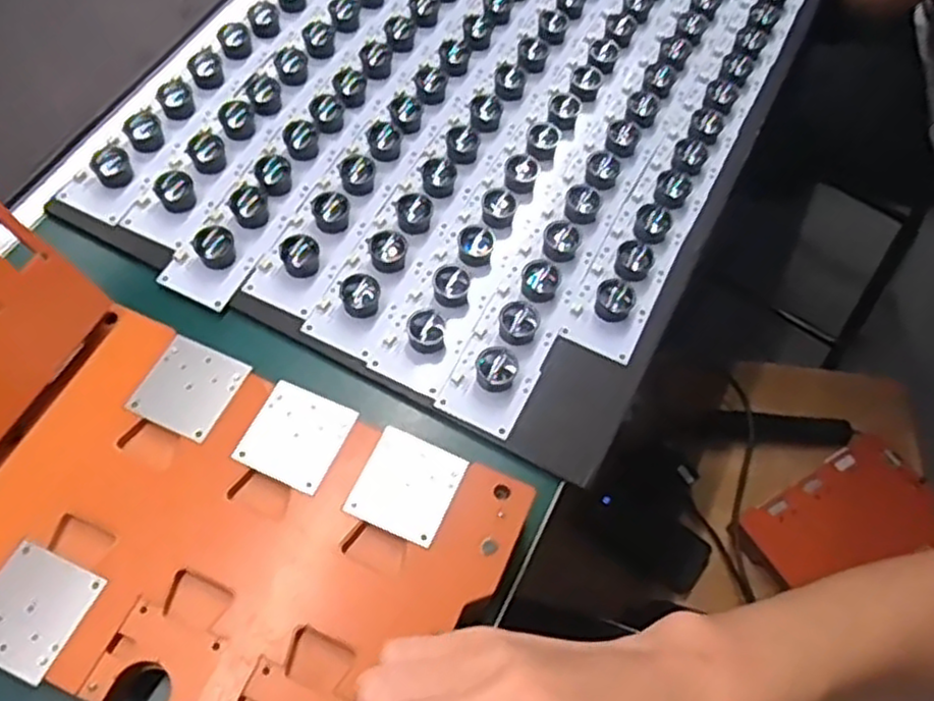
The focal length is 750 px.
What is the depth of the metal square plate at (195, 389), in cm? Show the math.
Endpoints: (214, 350), (160, 427)
Physical size ≈ 4.7 cm
Size in the image = √((214 - 160)² + (427 - 350)²) = 94 px
Distance from the camera = focal length · physical size / size in the image = 750 · 4.7 / 94 = 37.5 cm
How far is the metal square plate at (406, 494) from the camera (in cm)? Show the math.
Endpoints: (427, 442), (384, 531)
Physical size ≈ 4.7 cm
Size in the image = √((427 - 384)² + (531 - 442)²) = 99 px
Distance from the camera = focal length · physical size / size in the image = 750 · 4.7 / 99 = 35.6 cm
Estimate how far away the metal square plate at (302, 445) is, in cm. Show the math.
Endpoints: (317, 394), (271, 478)
Physical size ≈ 4.6 cm
Size in the image = √((317 - 271)² + (478 - 394)²) = 96 px
Distance from the camera = focal length · physical size / size in the image = 750 · 4.6 / 96 = 35.9 cm
